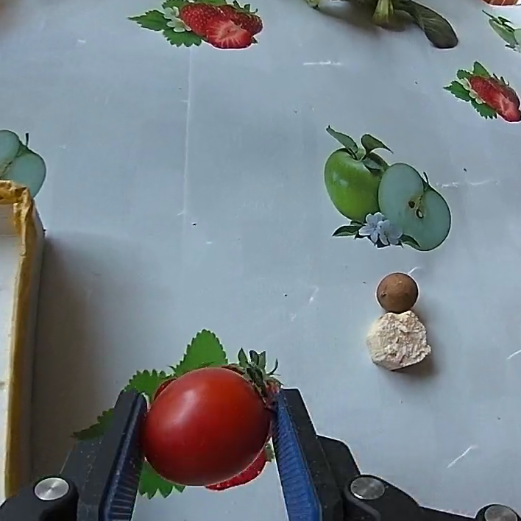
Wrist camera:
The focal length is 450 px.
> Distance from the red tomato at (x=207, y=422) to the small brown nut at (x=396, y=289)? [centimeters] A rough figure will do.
15 centimeters.
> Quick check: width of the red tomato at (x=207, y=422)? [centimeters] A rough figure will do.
3 centimeters.
